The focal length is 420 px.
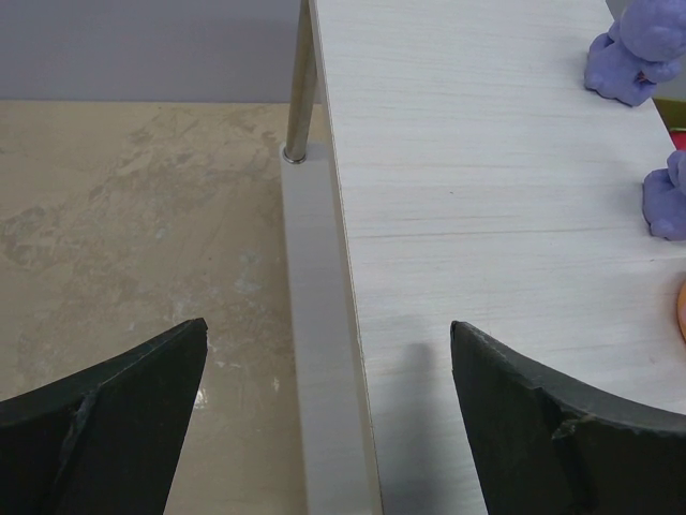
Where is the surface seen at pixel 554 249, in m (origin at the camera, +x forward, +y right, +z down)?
(0.190, 0.094, -0.005)

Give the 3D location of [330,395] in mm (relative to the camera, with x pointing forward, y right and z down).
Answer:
(421, -20, 135)

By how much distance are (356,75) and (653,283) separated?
17.4 centimetres

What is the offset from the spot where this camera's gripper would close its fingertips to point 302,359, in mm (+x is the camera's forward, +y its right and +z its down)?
(280, -40, 77)

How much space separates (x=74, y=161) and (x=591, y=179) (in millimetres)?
577

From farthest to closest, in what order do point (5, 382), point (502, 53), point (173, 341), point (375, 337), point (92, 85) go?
1. point (92, 85)
2. point (5, 382)
3. point (502, 53)
4. point (375, 337)
5. point (173, 341)

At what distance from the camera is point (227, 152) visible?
573mm

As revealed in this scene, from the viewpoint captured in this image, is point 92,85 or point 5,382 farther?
point 92,85

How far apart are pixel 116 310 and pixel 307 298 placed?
0.220 m

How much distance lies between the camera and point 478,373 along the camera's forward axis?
118mm

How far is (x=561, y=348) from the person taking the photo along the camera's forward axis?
0.172 metres

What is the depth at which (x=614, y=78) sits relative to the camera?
0.227m

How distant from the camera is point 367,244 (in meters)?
0.174

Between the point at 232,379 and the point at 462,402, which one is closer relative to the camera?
the point at 462,402

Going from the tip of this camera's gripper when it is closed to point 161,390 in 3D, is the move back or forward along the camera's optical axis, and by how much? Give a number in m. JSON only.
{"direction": "back", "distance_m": 0.037}

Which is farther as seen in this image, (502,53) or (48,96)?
(48,96)

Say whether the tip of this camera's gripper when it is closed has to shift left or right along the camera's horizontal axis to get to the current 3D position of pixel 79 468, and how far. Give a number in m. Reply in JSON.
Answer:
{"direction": "left", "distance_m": 0.043}

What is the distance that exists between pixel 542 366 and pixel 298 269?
0.375 meters

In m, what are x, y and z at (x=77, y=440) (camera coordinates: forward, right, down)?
(0.077, -0.051, 0.033)

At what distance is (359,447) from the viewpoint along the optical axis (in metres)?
0.409

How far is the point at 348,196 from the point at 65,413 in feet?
0.428

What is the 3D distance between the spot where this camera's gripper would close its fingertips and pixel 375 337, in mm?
22

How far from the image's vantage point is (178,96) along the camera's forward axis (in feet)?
1.905

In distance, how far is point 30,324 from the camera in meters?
0.450

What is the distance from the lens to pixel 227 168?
1.853 ft

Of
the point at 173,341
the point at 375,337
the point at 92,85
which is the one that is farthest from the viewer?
the point at 92,85

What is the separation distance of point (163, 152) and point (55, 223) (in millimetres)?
156
